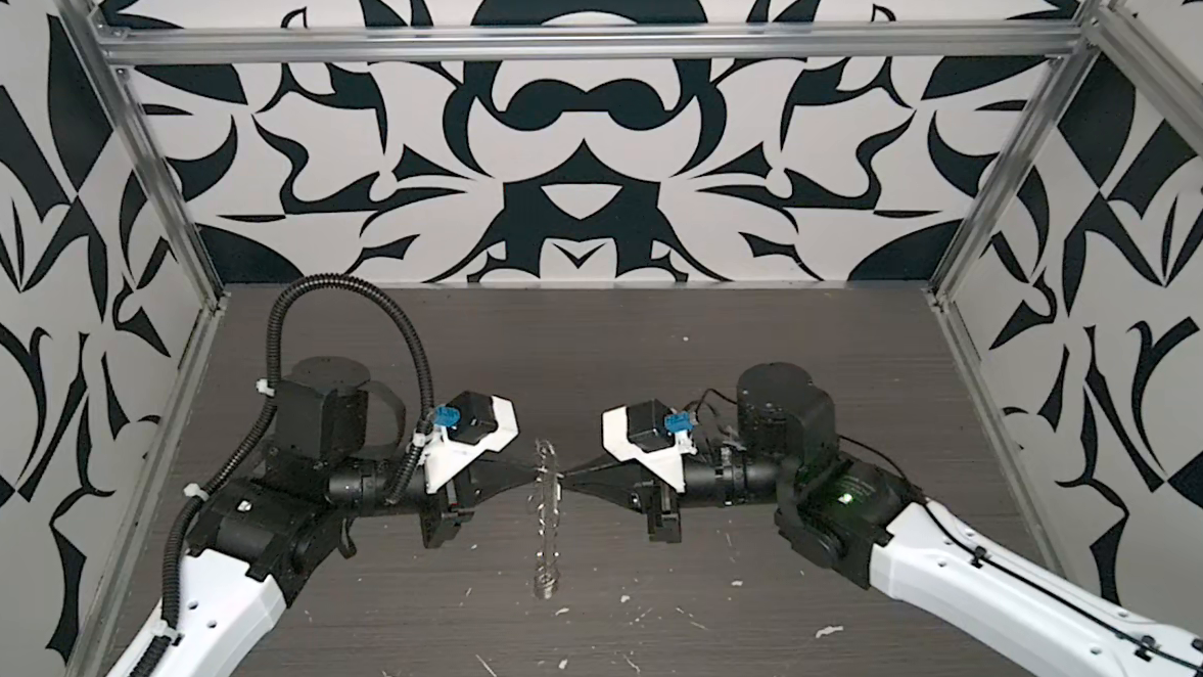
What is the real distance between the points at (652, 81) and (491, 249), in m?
0.357
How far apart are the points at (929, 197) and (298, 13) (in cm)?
90.3
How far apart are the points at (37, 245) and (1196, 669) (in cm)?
106.7
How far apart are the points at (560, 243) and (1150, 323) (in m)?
0.754
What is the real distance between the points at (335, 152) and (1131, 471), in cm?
107.0
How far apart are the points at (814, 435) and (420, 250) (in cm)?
79.5
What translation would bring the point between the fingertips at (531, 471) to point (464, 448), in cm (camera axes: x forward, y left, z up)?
-10.6, 4.8, 3.2
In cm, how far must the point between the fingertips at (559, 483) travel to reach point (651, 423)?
14.3
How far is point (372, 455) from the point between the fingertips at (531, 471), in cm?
14.7
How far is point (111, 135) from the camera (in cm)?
101.4
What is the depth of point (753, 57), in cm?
98.2
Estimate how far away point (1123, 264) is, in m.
0.899
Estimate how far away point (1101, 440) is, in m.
0.940
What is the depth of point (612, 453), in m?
0.584
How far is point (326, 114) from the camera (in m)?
1.030
